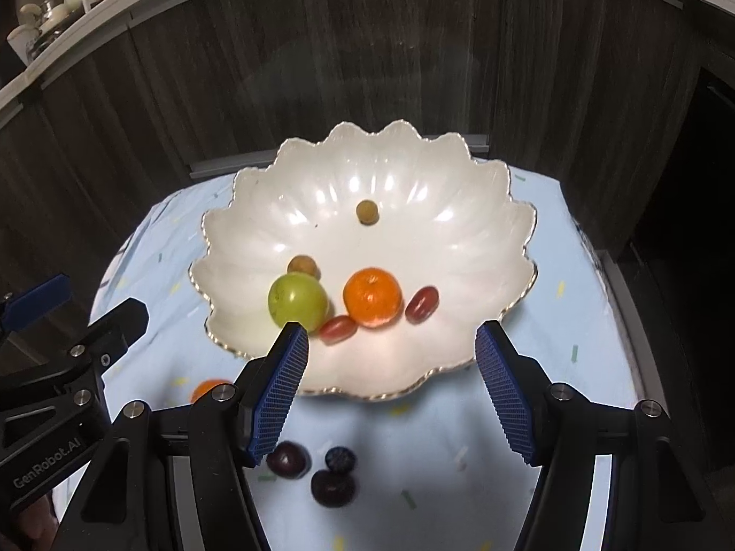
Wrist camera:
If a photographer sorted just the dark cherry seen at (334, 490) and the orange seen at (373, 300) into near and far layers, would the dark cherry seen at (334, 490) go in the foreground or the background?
the foreground
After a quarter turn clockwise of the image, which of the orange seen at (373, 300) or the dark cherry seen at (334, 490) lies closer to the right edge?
the orange
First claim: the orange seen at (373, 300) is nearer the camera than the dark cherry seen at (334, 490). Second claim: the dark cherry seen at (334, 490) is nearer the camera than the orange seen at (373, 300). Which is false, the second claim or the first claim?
the first claim
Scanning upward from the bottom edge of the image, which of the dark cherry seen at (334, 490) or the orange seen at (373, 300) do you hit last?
the orange
